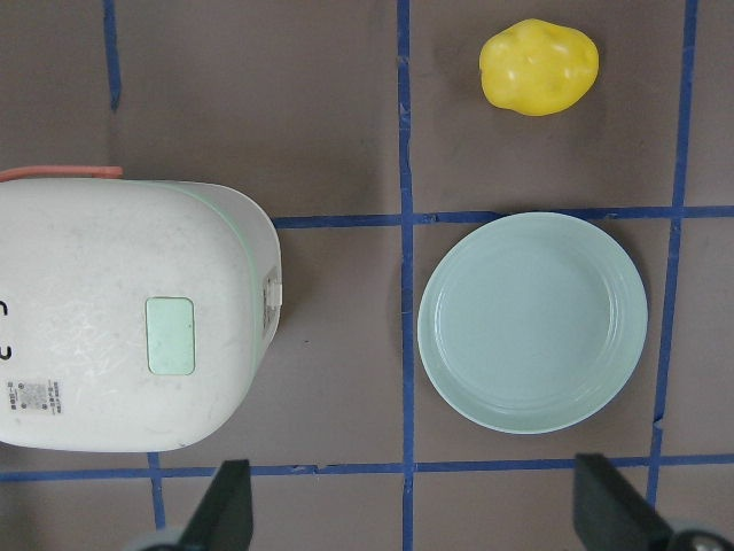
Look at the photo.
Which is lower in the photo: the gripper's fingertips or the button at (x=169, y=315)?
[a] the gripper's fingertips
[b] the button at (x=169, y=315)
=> a
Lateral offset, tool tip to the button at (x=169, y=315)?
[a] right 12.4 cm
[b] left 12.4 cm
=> b
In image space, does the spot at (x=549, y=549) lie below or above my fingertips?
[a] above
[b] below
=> b
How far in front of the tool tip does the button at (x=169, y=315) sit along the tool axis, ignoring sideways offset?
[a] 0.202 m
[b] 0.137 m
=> b
